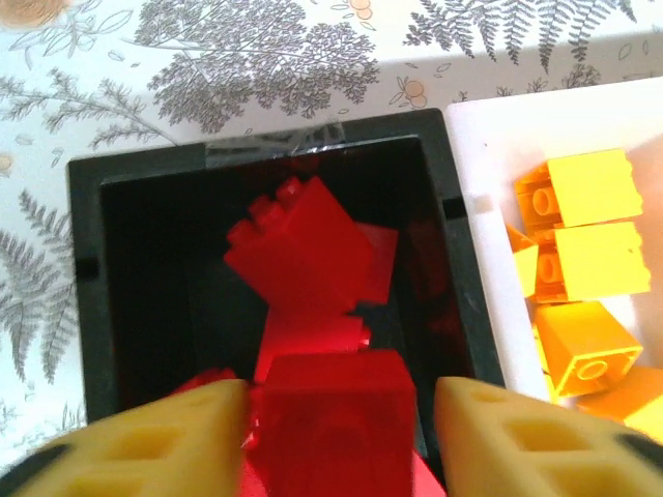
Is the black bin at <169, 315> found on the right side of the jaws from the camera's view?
No.

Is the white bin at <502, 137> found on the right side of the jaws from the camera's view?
Yes.

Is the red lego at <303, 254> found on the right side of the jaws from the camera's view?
No.

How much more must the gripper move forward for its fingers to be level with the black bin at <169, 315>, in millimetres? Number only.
63

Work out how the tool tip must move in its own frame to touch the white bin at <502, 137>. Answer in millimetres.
57 right; 46 up; 75 forward

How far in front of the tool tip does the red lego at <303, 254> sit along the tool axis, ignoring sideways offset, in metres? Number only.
0.046

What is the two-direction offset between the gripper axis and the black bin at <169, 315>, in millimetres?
68 left; 22 down

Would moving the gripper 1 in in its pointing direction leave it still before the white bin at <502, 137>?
Yes.

